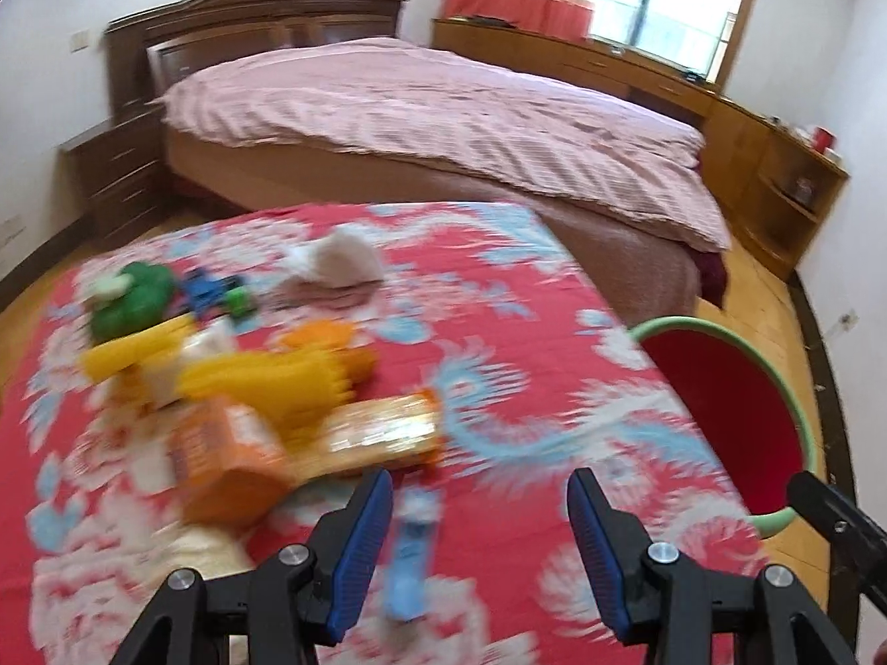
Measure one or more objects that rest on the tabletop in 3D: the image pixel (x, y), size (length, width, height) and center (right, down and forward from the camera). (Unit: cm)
- orange snack package: [230, 468]; [5.8, 4.7, 5.7]; [-10.3, 6.4, 17.2] cm

